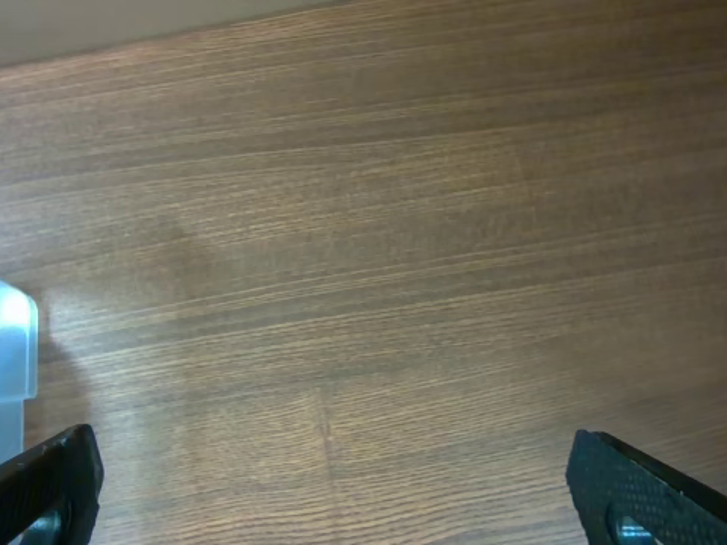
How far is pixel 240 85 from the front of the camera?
370 mm

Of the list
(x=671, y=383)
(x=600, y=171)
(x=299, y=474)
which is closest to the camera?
(x=299, y=474)

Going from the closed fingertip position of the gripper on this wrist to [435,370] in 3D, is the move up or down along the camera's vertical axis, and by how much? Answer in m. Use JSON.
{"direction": "down", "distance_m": 0.028}

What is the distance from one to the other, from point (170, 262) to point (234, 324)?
0.206ft

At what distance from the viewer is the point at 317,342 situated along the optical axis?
0.319 m

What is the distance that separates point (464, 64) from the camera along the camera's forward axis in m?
0.382

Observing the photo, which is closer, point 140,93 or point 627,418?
point 627,418

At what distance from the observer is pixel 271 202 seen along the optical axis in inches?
13.56

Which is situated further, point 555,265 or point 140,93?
point 140,93

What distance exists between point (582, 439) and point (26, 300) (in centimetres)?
33.7

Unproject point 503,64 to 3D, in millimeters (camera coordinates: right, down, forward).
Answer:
(108, -162, 383)

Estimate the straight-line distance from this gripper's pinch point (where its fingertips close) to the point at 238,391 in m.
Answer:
0.230

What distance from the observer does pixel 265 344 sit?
1.041ft

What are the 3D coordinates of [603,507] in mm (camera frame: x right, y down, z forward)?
(41, 41, 86)

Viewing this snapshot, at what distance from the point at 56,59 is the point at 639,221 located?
45.3 centimetres

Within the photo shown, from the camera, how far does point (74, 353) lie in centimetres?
31.1

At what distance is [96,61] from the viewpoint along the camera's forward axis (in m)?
0.372

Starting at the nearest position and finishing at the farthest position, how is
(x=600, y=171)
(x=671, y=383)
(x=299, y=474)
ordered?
(x=299, y=474), (x=671, y=383), (x=600, y=171)

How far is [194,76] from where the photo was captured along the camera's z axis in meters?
0.371

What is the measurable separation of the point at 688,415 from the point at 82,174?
43.9cm

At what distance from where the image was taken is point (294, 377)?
31.2 cm

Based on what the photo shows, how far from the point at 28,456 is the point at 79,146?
0.340 metres

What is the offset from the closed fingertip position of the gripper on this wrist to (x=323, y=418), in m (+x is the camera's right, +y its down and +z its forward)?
(-0.022, 0.057, 0.211)

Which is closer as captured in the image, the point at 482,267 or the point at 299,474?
the point at 299,474

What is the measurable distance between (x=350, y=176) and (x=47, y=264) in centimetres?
21.7

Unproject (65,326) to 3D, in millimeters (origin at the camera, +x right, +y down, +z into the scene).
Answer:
(-196, 35, 315)

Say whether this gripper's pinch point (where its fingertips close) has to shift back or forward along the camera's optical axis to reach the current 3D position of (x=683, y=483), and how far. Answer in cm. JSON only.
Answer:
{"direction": "back", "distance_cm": 2.4}
